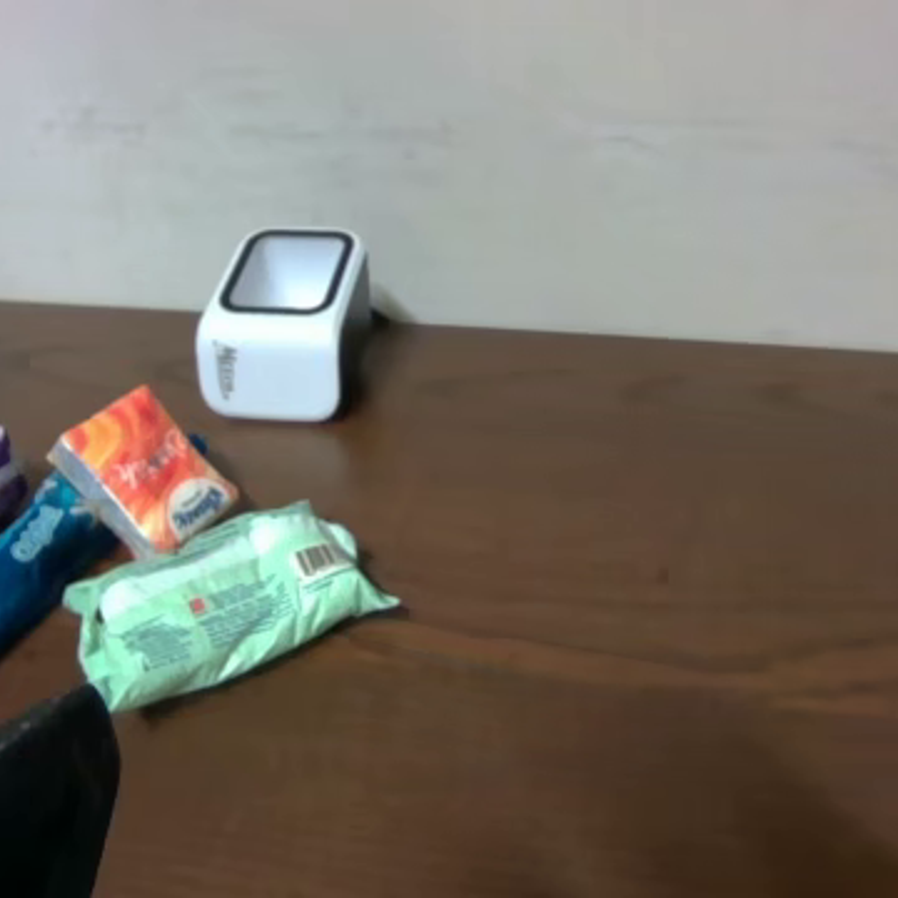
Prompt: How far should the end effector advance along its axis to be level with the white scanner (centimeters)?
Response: Still 38.6 cm.

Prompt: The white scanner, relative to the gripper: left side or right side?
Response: left

